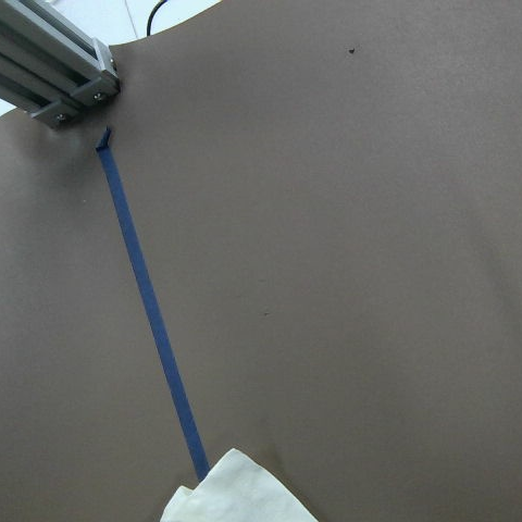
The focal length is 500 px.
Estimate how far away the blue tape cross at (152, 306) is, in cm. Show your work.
Actual size ≈ 24.6 cm
Edges: (102, 136), (203, 478)
Size in pixels = √((203 - 102)² + (478 - 136)²) = 357 px
Distance = focal length × actual size / size in pixels = 500 × 24.6 / 357 = 34.5 cm
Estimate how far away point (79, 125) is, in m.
0.371
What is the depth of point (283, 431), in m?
0.310
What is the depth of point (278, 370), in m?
0.315
